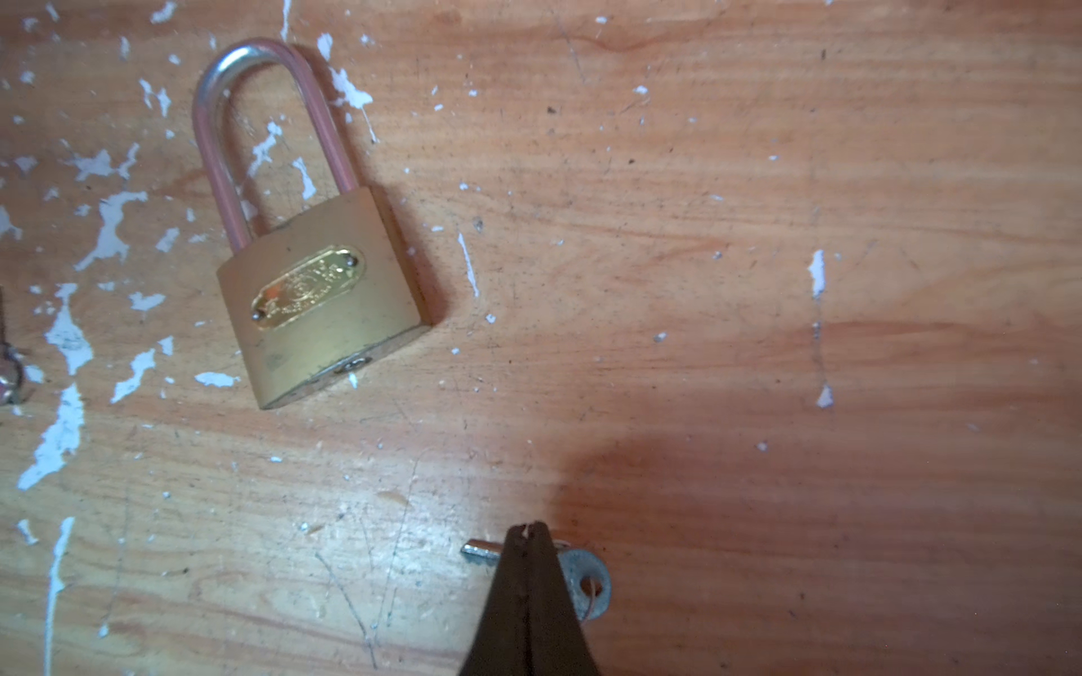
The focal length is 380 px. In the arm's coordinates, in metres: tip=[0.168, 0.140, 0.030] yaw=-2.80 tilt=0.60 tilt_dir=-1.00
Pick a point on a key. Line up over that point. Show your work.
Key: at (601, 570)
Where the gripper would land: (534, 513)
Error right in the image ≈ 0.019 m
Error up in the image ≈ -0.014 m
Image right, in the arm's axes = (cos(yaw), sin(yaw)) = (cos(-2.80), sin(-2.80)) = (-0.942, -0.335)
Image up, in the arm's axes = (-sin(yaw), cos(yaw)) = (0.335, -0.942)
Move = error right × image right + error up × image up = 0.019 × (-0.942, -0.335) + (-0.014) × (0.335, -0.942) = (-0.023, 0.007) m
Target = tip + move = (0.168, 0.140) + (-0.023, 0.007) = (0.145, 0.147) m
Distance to move = √((-0.023)² + 0.007²) = 0.024 m
Already lined up (within 0.02 m)? 0.024 ≥ 0.02, so no
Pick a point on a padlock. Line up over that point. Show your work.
Padlock: at (322, 293)
Where the gripper would land: (534, 513)
Error right in the image ≈ -0.061 m
Error up in the image ≈ 0.061 m
Image right, in the arm's axes = (cos(yaw), sin(yaw)) = (cos(-2.80), sin(-2.80)) = (-0.942, -0.335)
Image up, in the arm's axes = (-sin(yaw), cos(yaw)) = (0.335, -0.942)
Move = error right × image right + error up × image up = -0.061 × (-0.942, -0.335) + 0.061 × (0.335, -0.942) = (0.078, -0.037) m
Target = tip + move = (0.168, 0.140) + (0.078, -0.037) = (0.246, 0.103) m
Distance to move = √(0.078² + (-0.037)²) = 0.086 m
Already lined up (within 0.02 m)? 0.086 ≥ 0.02, so no
